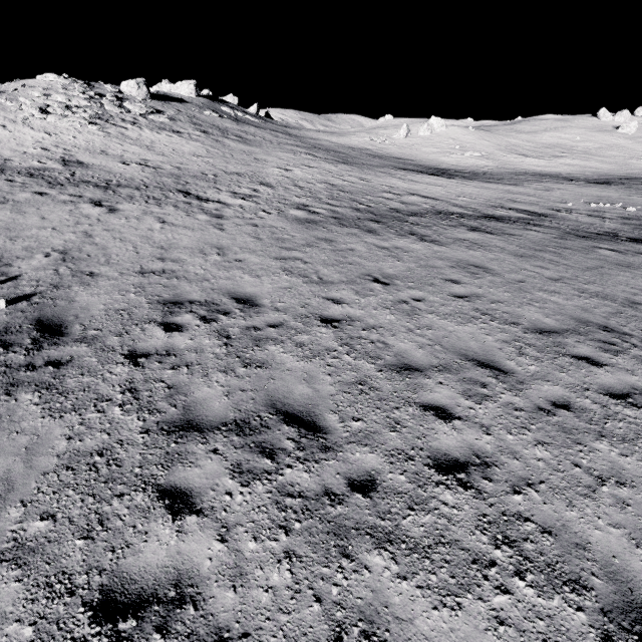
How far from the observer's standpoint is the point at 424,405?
5.57m

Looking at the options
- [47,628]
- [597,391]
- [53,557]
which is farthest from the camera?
[597,391]

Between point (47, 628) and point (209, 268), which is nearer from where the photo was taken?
point (47, 628)

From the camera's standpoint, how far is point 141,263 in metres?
9.97

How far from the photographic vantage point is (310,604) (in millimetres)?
3207

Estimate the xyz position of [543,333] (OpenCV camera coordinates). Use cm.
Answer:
(538, 30, 778)

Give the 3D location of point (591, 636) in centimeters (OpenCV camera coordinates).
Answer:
(263, 307, 312)

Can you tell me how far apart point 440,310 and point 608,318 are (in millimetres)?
4542

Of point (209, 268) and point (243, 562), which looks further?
point (209, 268)

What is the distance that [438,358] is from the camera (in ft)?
22.0

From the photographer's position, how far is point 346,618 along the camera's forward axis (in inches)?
123

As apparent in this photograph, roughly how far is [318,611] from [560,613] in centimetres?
246

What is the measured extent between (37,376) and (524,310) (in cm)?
1100

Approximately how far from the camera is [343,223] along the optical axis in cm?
1500

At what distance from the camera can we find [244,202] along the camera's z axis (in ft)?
55.8

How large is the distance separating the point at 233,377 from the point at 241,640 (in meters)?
3.61

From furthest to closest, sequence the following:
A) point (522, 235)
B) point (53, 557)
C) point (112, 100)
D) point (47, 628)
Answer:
point (112, 100) → point (522, 235) → point (53, 557) → point (47, 628)

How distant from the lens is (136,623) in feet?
9.87

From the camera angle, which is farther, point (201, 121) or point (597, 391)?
point (201, 121)

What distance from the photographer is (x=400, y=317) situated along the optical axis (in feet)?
26.5

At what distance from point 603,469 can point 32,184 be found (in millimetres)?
24280

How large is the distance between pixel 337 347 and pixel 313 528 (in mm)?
3611

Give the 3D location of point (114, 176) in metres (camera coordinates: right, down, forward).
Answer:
(-12.46, -8.76, 19.41)
